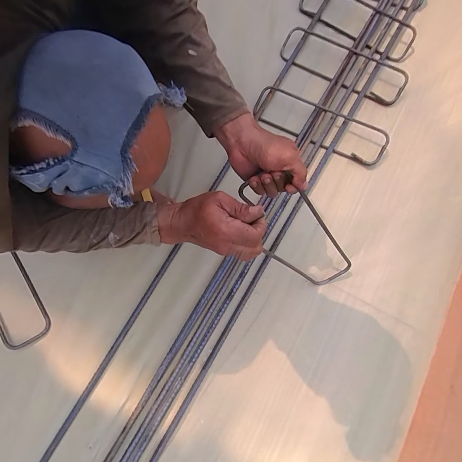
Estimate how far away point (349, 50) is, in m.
0.670
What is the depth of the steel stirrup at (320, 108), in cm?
64.0
